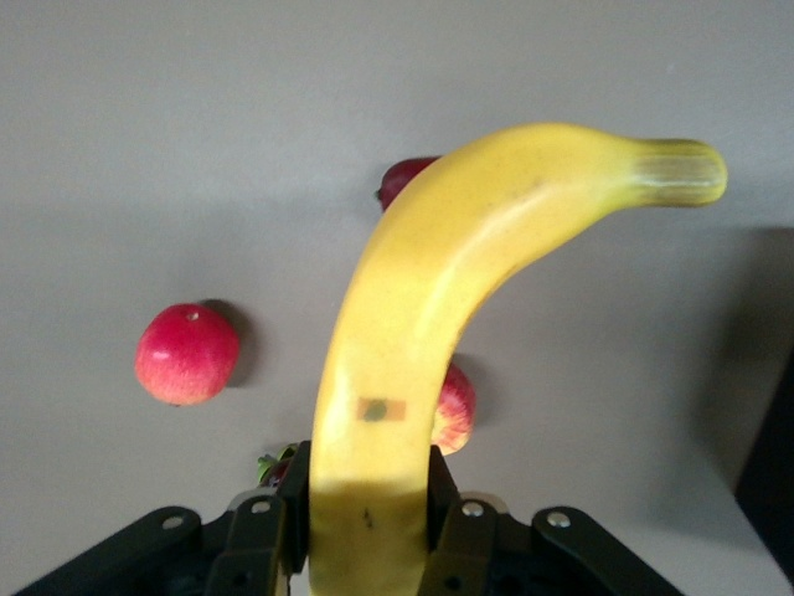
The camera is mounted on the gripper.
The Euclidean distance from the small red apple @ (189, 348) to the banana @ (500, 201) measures 0.31 meters.
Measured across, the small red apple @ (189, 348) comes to 0.07 meters.
